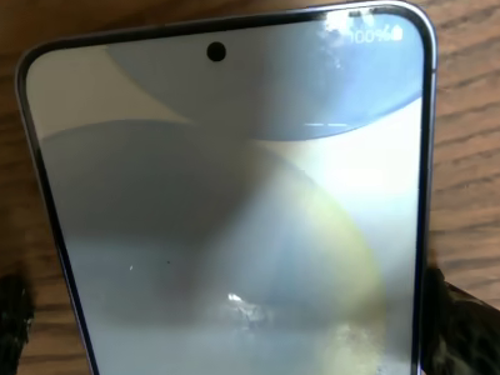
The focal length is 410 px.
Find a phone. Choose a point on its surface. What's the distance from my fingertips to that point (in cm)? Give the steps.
Where the fingertips would meet: at (223, 298), depth: about 9.5 cm
Phone: at (230, 133), depth: about 8.1 cm
Forward = object depth - fingertip depth = 8.1 - 9.5 = -1.4 cm
Right of the fingertips: about 0.2 cm
Down from the fingertips: about -3.8 cm
Distance = sqrt(forward^2 + right^2 + down^2) = sqrt((-1.4)^2 + 0.2^2 + (-3.8)^2) = 4.1 cm
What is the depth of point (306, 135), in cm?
8.1
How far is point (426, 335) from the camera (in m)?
0.094
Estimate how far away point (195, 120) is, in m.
0.081
